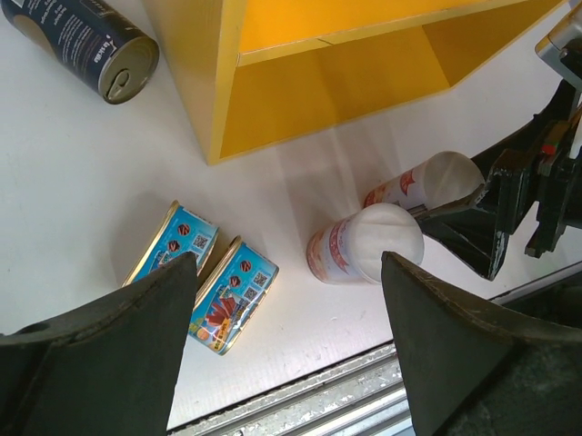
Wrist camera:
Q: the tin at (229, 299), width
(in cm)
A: roughly 4.9 cm
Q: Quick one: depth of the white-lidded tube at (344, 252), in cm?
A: roughly 28.5 cm
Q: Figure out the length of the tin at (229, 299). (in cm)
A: roughly 8.9 cm
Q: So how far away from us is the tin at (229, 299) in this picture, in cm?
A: roughly 30.7 cm
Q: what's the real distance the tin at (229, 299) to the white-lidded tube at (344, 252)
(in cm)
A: roughly 10.8 cm
